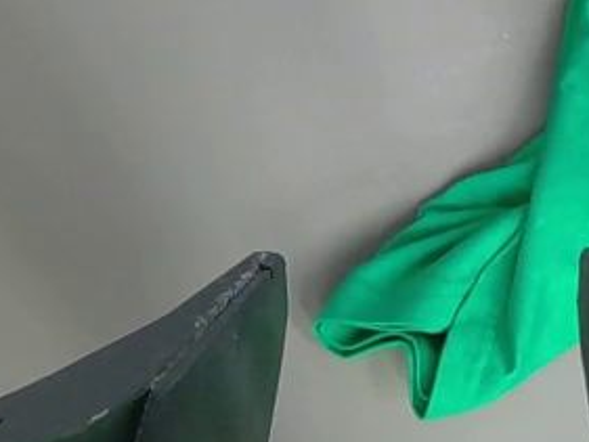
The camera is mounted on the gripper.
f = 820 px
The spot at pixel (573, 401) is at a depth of 38 cm.
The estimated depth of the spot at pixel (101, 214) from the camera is 36 cm.
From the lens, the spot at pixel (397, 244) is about 35 cm away.
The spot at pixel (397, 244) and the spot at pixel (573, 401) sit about 12 cm from each other.
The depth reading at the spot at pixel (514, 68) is 35 cm.
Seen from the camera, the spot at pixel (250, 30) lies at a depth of 34 cm.
